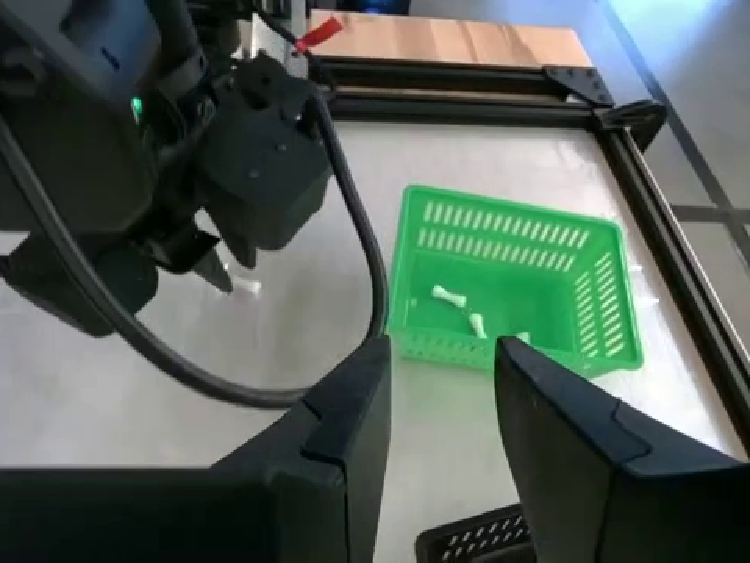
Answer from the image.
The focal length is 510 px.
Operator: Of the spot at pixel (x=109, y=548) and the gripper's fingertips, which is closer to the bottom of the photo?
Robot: the spot at pixel (x=109, y=548)
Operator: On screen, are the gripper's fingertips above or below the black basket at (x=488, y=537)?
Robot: above
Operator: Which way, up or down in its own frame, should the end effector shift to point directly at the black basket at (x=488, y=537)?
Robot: down
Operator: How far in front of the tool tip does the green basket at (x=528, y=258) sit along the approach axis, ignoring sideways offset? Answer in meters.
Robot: approx. 0.260 meters
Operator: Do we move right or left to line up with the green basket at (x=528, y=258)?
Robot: right
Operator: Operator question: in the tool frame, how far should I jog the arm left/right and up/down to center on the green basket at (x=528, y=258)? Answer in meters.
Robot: right: 0.079 meters and down: 0.063 meters
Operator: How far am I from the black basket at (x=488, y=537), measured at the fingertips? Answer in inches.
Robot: approx. 6.9 inches
